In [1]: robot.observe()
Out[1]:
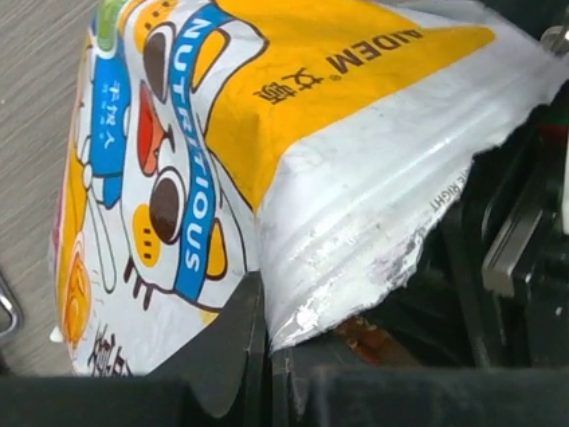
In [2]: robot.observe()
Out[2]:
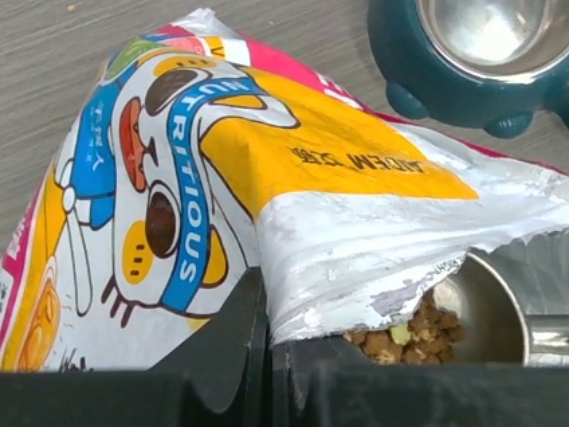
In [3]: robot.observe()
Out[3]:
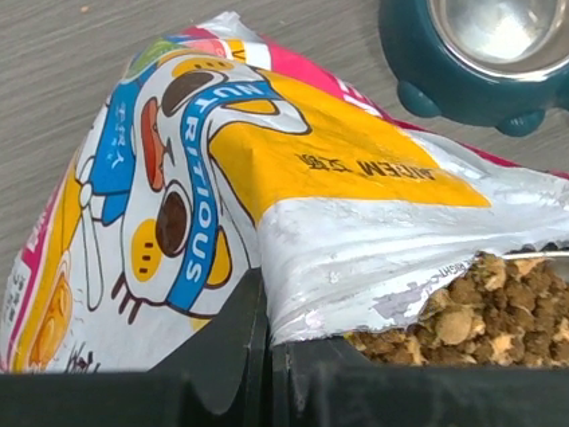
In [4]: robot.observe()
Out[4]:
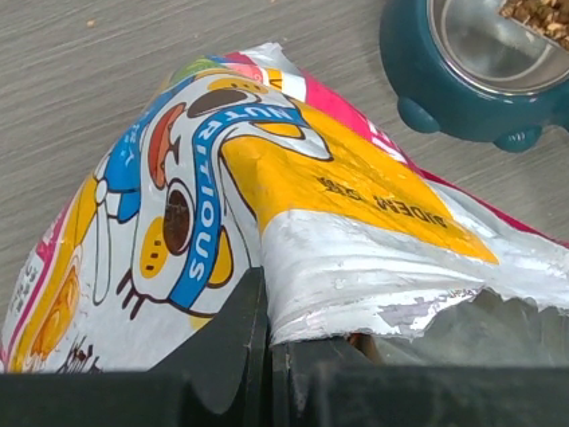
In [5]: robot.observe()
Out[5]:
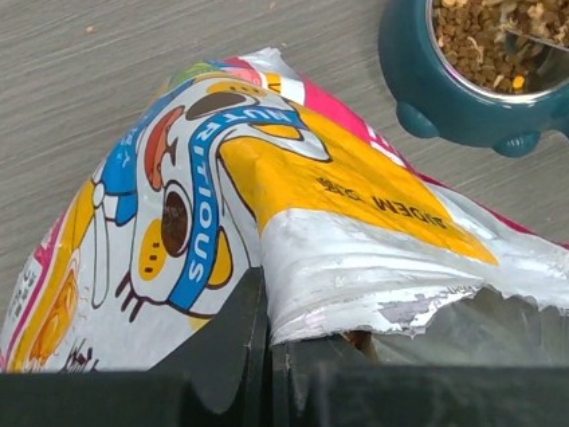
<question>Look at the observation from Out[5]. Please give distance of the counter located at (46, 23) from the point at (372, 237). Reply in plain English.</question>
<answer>Approximately 0.419 meters.</answer>
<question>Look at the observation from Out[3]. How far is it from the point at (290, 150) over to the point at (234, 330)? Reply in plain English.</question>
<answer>Looks like 0.058 meters.</answer>
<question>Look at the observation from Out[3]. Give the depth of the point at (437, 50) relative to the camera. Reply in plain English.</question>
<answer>Maybe 0.384 meters.</answer>
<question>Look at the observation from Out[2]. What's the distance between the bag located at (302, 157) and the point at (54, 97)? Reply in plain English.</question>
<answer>~0.342 meters</answer>
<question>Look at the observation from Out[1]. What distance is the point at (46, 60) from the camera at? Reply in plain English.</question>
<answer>0.428 meters from the camera.</answer>
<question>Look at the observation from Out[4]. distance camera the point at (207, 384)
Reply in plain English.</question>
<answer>The depth is 0.077 meters.</answer>
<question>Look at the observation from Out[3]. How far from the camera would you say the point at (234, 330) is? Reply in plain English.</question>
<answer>The depth is 0.101 meters.</answer>
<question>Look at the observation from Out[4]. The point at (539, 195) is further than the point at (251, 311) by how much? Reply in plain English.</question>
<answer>About 0.329 meters further away.</answer>
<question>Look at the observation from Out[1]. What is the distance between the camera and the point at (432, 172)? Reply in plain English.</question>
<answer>About 0.124 meters from the camera.</answer>
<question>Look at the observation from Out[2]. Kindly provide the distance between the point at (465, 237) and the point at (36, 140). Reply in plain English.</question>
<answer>Straight line: 0.372 meters.</answer>
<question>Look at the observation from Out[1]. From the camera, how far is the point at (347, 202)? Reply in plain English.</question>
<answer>Roughly 0.118 meters from the viewpoint.</answer>
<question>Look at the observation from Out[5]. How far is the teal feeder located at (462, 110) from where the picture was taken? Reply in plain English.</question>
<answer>The teal feeder located at (462, 110) sits about 0.408 meters away.</answer>
